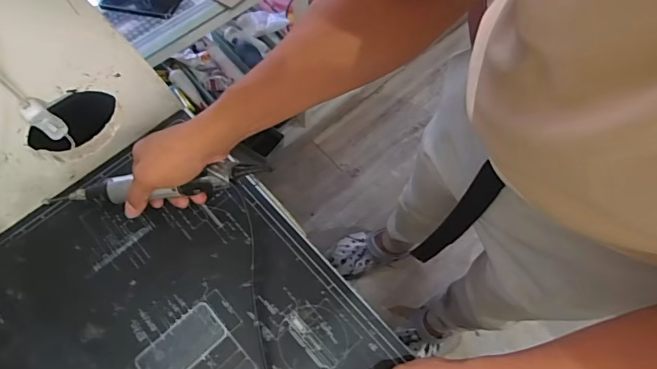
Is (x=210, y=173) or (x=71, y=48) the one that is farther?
(x=210, y=173)

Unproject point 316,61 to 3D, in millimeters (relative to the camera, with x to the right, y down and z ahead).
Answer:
(-12, -109, 379)

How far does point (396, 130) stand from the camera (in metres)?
1.459

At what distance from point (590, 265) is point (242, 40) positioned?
2.914 feet

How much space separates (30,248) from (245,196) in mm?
247

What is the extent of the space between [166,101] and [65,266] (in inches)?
8.66

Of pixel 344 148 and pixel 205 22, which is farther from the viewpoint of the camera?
pixel 344 148

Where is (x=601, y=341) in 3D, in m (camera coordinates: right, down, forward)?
(0.218, 0.125, 0.374)

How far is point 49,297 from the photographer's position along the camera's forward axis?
45.1cm

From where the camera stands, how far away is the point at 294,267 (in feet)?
1.601

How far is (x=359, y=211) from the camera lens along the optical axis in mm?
1349

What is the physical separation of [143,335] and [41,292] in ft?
0.403

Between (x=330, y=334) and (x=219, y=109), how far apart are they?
257 mm

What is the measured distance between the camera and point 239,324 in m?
0.459

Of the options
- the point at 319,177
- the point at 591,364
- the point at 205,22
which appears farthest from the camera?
the point at 319,177

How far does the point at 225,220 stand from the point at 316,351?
6.93 inches

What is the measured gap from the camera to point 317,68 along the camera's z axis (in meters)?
0.382

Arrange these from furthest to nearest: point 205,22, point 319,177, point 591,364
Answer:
1. point 319,177
2. point 205,22
3. point 591,364

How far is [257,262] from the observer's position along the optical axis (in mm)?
482

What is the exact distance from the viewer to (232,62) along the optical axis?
1063mm

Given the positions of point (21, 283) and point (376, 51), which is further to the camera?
point (21, 283)

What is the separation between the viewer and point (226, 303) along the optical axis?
46.6 centimetres

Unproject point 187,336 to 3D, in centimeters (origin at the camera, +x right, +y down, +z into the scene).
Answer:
(-14.8, 15.8, 45.0)
